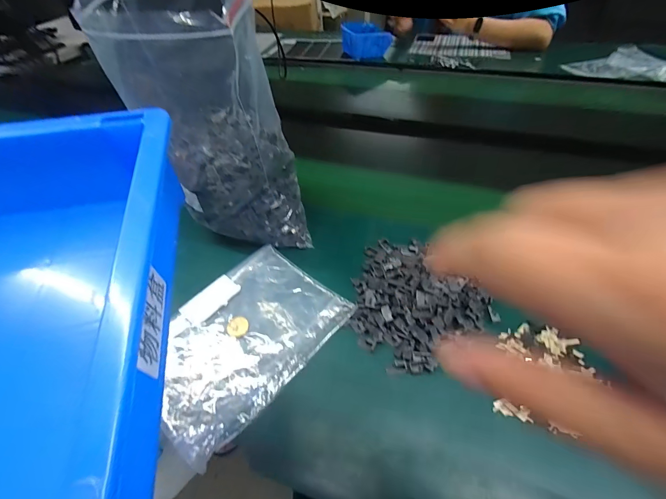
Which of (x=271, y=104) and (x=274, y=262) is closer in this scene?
(x=271, y=104)

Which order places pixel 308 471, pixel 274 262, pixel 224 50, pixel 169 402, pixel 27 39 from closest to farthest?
pixel 224 50 < pixel 308 471 < pixel 169 402 < pixel 274 262 < pixel 27 39

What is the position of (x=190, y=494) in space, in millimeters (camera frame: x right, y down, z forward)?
(-379, 649, 869)

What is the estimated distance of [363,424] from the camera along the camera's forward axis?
0.322 metres

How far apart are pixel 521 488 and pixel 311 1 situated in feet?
5.337

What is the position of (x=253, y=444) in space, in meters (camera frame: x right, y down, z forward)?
(-0.077, 0.189, 0.318)

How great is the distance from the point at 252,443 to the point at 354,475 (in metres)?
0.101

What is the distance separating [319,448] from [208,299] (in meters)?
0.216

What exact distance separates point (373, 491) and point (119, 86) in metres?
0.455

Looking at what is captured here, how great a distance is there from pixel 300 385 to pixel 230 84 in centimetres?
30.6

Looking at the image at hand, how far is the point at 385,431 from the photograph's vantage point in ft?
1.035

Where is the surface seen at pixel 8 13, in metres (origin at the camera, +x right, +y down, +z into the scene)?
(-1.045, -0.760, 1.056)

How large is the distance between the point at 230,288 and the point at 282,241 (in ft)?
0.319

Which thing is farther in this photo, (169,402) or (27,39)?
(27,39)

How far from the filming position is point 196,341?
1.272 ft

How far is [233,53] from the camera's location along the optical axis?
11.19 inches

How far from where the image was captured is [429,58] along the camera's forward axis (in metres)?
0.981

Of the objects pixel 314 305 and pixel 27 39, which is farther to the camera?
pixel 27 39

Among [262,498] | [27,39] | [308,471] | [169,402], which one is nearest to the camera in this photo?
[308,471]

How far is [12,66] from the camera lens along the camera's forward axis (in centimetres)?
108.6

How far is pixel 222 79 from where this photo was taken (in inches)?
11.72

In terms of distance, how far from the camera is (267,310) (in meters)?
0.412

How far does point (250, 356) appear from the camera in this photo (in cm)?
37.4
